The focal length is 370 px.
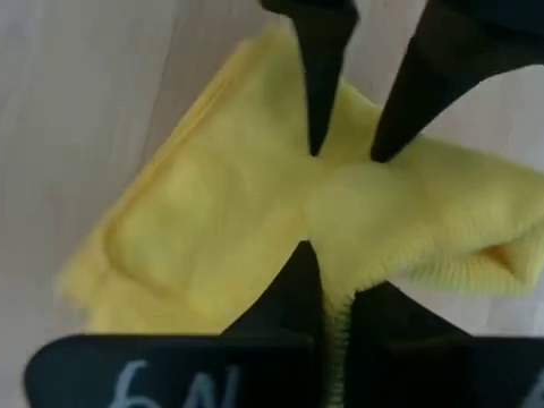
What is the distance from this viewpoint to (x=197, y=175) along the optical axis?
0.562 ft

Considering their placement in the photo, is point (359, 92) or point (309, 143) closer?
point (309, 143)

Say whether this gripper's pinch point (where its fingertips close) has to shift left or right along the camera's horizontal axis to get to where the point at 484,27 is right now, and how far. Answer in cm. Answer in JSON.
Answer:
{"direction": "right", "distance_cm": 5.7}

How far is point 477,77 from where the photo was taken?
0.430ft

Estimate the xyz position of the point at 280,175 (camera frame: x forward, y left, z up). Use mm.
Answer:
(181, -4, 14)

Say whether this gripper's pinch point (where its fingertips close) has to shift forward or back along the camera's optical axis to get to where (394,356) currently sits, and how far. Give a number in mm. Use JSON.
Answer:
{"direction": "back", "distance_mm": 57}

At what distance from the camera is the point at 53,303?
0.158 meters

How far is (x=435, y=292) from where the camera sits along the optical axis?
0.228 m

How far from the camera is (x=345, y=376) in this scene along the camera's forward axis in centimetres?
7.4

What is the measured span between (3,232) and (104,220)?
0.038 meters

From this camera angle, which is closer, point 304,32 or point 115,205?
point 304,32

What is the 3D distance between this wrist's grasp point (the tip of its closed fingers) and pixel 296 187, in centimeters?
7.8

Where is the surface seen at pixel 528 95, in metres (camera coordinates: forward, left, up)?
(0.248, -0.177, 0.075)

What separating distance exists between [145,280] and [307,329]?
122 millimetres

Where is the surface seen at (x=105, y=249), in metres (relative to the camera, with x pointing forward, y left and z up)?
(0.160, 0.072, -0.020)

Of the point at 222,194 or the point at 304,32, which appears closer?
the point at 304,32

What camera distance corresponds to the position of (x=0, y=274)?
0.494 feet

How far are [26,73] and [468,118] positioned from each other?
0.784ft

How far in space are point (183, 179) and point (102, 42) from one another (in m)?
0.068

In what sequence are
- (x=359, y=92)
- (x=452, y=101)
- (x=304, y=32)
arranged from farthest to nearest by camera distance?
(x=359, y=92)
(x=452, y=101)
(x=304, y=32)

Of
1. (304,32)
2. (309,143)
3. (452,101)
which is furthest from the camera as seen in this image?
(309,143)

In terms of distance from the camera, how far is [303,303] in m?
0.070

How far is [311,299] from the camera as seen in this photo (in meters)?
0.073

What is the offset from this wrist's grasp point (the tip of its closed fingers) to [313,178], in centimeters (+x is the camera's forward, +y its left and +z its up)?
(7.4, -0.8, 3.1)

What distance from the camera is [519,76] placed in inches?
9.60

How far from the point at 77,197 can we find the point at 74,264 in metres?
0.029

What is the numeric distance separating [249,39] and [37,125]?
4.02 inches
